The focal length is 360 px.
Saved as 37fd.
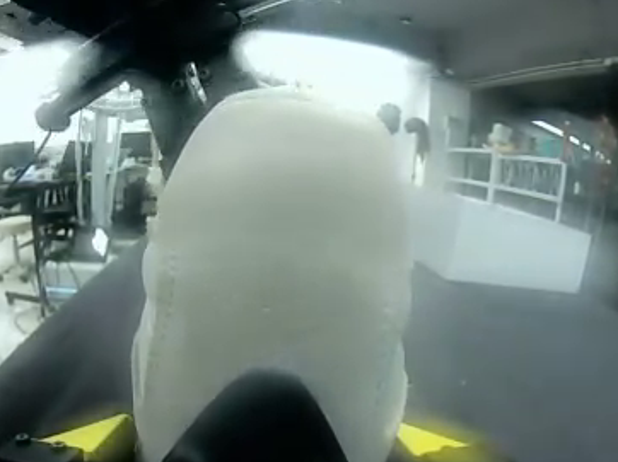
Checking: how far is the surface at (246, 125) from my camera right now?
8.0 centimetres

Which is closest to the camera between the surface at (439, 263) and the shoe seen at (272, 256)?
The shoe seen at (272, 256)

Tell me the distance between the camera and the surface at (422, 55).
472.8 centimetres

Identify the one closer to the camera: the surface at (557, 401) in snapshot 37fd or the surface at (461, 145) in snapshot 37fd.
The surface at (557, 401) in snapshot 37fd

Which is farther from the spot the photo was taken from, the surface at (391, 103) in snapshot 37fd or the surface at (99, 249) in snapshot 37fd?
The surface at (391, 103) in snapshot 37fd

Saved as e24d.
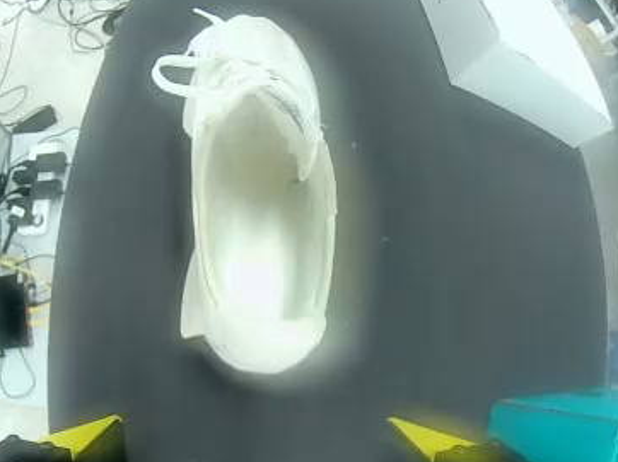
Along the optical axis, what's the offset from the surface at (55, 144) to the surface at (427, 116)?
-45.6 centimetres

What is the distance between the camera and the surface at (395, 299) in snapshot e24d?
29.8 centimetres

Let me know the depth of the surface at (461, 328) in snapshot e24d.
31.3 centimetres

